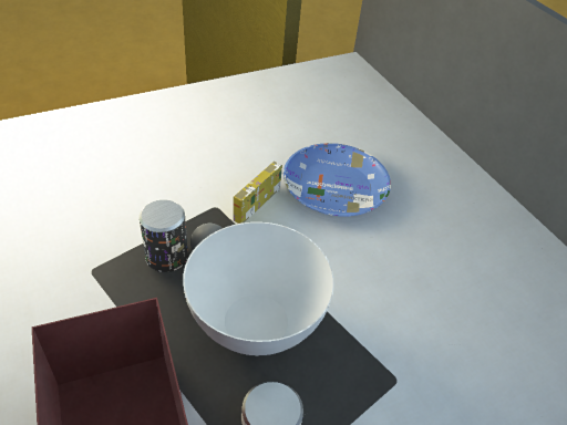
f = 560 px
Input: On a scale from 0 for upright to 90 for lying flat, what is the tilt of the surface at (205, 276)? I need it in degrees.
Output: 26 degrees
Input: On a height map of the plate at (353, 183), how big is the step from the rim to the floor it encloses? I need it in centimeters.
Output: 2.3 centimetres
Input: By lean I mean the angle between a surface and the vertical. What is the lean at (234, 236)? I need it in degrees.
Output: 10 degrees
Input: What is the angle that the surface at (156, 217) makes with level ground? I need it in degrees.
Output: 0 degrees
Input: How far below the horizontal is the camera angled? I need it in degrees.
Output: 45 degrees
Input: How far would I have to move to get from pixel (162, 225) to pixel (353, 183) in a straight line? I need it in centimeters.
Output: 44.2 centimetres
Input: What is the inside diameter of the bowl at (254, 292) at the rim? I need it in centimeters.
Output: 21.7 centimetres
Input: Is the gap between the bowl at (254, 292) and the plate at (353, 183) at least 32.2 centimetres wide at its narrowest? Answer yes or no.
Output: No
